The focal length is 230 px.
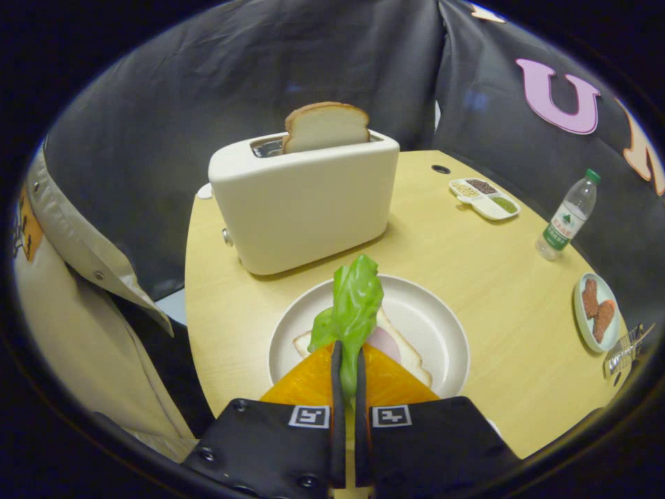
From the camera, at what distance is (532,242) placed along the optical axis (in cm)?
33.5

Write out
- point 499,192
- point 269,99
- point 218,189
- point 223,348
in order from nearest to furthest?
1. point 218,189
2. point 223,348
3. point 499,192
4. point 269,99

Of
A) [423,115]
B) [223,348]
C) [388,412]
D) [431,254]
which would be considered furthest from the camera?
[423,115]

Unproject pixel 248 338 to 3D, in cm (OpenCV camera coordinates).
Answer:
(-9.8, 11.5, 22.9)

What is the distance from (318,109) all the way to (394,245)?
242mm

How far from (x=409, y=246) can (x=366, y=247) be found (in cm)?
6.8

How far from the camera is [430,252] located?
0.325 m

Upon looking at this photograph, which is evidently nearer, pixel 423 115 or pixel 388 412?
pixel 388 412

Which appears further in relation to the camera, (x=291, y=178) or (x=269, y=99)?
(x=269, y=99)

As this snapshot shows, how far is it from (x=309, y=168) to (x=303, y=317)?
6.71 inches

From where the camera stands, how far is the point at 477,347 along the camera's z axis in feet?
0.696

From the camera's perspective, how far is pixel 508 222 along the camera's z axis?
1.245ft

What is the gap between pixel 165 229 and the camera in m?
0.704

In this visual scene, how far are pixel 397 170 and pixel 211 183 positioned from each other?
46.8 centimetres

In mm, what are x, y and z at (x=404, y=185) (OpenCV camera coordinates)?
(157, -165, 466)

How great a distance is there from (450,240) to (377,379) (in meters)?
0.322

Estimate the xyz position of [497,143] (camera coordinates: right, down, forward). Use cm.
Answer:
(51.1, -40.1, 50.5)

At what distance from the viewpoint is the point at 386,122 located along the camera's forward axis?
674 millimetres

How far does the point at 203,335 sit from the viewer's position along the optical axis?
8.90 inches

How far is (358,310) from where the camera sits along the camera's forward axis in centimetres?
13.7

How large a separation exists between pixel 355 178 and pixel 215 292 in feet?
0.786

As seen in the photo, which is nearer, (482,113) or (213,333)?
(213,333)

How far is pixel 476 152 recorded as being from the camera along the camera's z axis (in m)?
0.595
